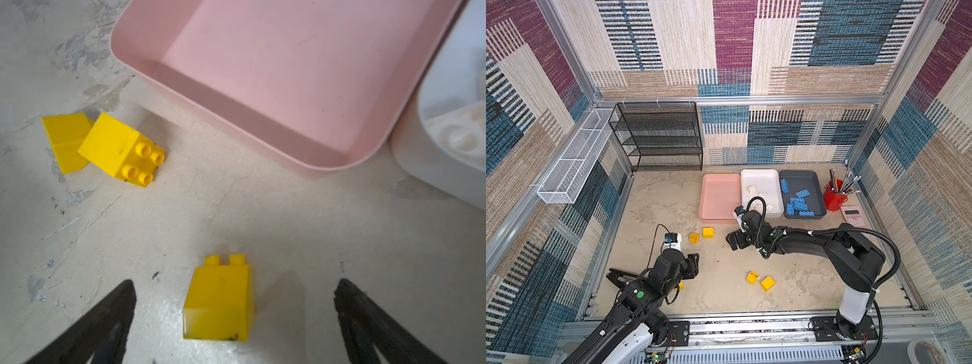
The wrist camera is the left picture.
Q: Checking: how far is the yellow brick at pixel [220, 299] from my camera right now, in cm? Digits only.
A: 10.2
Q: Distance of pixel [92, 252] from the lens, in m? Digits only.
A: 0.152
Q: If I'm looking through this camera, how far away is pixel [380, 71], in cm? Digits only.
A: 13.8
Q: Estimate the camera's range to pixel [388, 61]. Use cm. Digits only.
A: 13.9
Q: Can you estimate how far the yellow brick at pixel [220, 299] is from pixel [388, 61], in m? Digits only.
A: 0.173
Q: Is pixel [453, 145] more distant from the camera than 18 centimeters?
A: no
